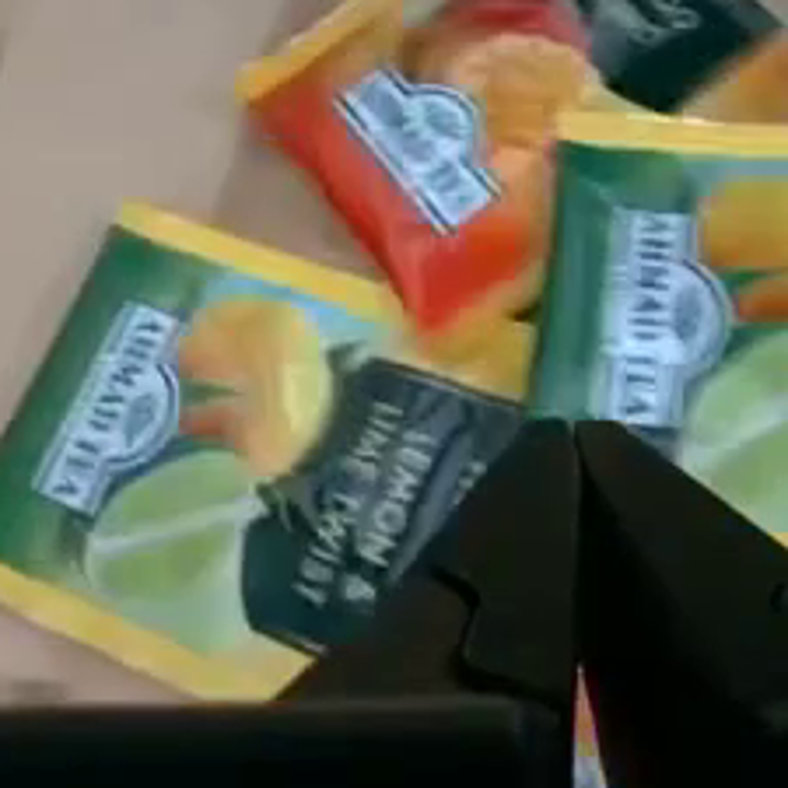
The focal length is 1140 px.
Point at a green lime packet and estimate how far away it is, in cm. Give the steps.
Pixel: (243, 453)
Edge pixels: (134, 668), (333, 270)
Apparent size = √((333 − 134)² + (668 − 270)²) = 445 px
True size ≈ 6.6 cm
Depth = focal length × true size ÷ apparent size = 1140 × 6.6 ÷ 445 = 16.9 cm
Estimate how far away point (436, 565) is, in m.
0.074
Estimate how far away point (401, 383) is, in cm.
17.2
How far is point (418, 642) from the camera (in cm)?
6.4
